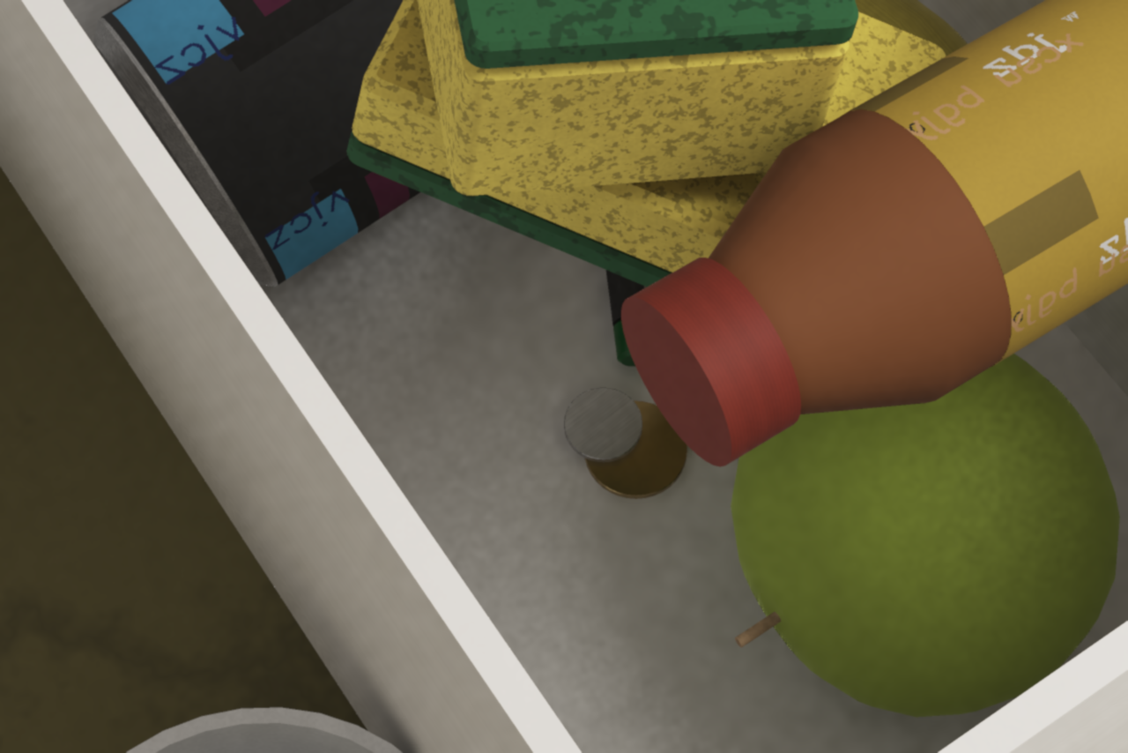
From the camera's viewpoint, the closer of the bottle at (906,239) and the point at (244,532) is the bottle at (906,239).
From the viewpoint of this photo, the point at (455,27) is 342 mm away.
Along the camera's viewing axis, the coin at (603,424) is 524 mm out.
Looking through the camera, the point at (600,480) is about 520 mm away.
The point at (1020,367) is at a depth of 457 mm.
